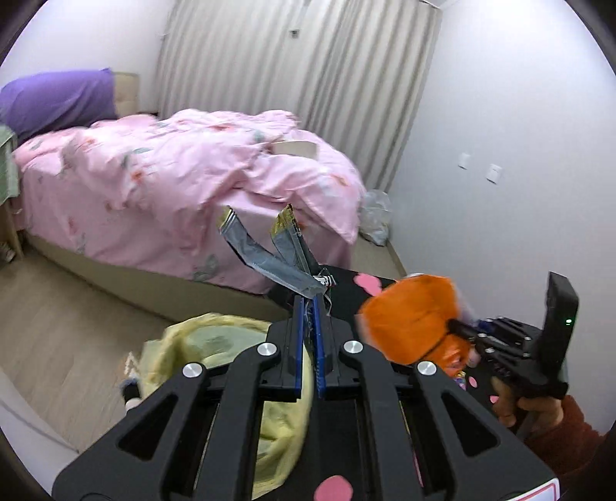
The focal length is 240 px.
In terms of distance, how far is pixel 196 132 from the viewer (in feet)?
1.880

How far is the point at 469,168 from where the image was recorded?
1078mm

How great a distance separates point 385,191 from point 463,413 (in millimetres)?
2478

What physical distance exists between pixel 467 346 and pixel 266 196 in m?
0.530

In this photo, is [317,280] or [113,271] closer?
[317,280]

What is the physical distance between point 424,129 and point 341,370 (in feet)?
7.155

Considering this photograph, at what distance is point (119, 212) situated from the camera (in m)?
0.559

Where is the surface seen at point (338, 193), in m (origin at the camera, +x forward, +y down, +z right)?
(0.549, -0.126, 0.079)

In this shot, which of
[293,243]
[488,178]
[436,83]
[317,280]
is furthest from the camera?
[436,83]

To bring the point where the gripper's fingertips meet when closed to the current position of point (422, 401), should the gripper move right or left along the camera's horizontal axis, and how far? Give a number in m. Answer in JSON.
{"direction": "right", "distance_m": 0.035}

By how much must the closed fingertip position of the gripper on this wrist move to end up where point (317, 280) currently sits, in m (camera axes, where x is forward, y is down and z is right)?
(0.007, -0.015, 0.008)

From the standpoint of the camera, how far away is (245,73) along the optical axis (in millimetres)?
1791

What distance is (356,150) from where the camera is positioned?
7.036 feet

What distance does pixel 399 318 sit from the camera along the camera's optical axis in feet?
0.678

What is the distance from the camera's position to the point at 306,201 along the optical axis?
0.547 metres

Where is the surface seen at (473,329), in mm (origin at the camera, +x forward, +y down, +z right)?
(199, 91, 185)

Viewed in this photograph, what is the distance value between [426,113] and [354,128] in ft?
2.359

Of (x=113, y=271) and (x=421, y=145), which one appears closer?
(x=113, y=271)

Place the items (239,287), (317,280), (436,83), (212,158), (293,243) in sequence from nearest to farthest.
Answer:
1. (317,280)
2. (293,243)
3. (212,158)
4. (239,287)
5. (436,83)

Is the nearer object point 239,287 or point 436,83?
point 239,287

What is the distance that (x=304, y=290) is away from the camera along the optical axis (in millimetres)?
130

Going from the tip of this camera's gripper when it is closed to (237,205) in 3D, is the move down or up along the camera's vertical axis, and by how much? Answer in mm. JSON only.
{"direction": "up", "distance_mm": 136}

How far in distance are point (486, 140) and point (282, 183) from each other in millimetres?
1190

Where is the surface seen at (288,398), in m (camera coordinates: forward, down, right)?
(0.066, 0.049, -0.005)

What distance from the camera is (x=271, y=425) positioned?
8.91 inches

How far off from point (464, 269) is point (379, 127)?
162.0 centimetres

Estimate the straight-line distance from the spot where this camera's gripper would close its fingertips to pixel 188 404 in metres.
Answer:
0.087
